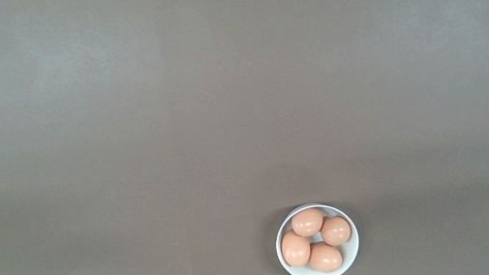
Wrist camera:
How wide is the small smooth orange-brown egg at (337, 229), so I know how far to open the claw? Something like 1.6 inches.
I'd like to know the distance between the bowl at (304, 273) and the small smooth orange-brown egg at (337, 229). I'd say 3.2 inches.
